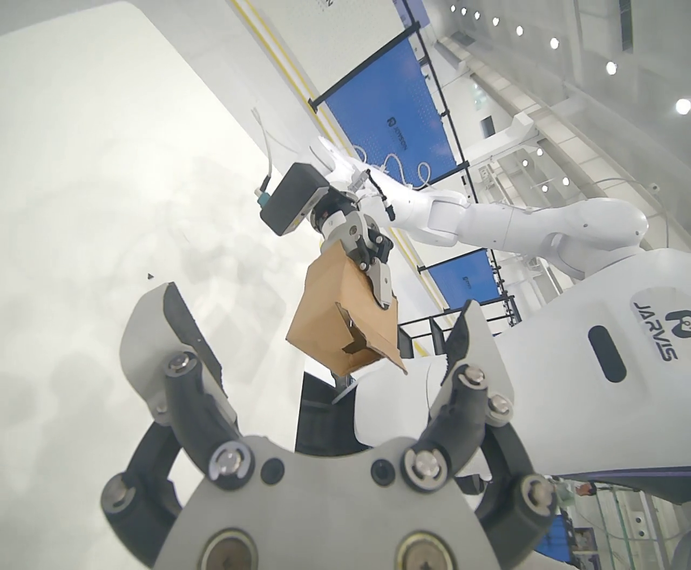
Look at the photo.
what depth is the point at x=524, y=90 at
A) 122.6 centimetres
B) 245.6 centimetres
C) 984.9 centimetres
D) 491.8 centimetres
D) 491.8 centimetres
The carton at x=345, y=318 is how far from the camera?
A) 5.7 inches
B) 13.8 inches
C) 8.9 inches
C) 8.9 inches
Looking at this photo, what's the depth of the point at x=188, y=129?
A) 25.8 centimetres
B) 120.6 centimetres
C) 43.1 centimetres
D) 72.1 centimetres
C) 43.1 centimetres
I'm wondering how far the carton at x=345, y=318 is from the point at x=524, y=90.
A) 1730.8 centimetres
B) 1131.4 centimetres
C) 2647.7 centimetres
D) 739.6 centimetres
D) 739.6 centimetres
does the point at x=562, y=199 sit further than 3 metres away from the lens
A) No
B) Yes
B) Yes
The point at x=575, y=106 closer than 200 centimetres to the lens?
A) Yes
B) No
B) No
